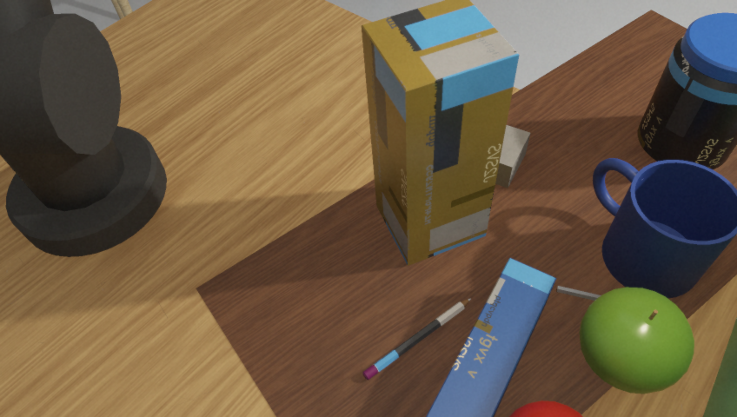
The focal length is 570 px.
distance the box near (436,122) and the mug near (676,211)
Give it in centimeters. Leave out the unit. 25
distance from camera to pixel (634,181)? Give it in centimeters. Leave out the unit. 43
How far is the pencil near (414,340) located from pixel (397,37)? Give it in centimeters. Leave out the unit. 23
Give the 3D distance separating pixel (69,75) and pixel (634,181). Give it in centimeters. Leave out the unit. 43
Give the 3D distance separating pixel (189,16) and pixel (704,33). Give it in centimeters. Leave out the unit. 59
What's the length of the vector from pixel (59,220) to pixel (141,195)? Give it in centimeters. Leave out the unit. 7
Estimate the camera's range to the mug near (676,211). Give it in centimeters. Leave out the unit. 48
